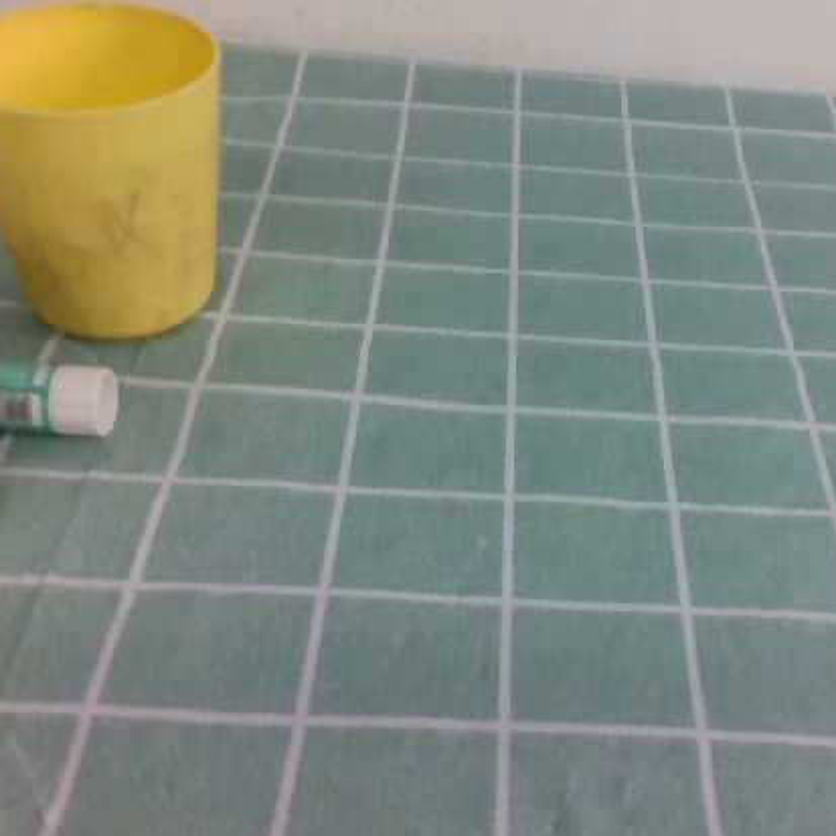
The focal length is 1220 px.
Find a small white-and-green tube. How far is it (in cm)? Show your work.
Location: (33, 399)
Edges: (48, 432), (52, 367)
Size in the image = √((52 - 48)² + (432 - 367)²) = 65 px
Real size ≈ 1.8 cm
Depth = focal length · real size / size in the image = 1220 · 1.8 / 65 = 33.8 cm
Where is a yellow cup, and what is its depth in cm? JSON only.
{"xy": [124, 223], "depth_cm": 36.4}
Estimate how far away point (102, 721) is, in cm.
27.1
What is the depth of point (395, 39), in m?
0.54
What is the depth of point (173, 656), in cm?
28.5
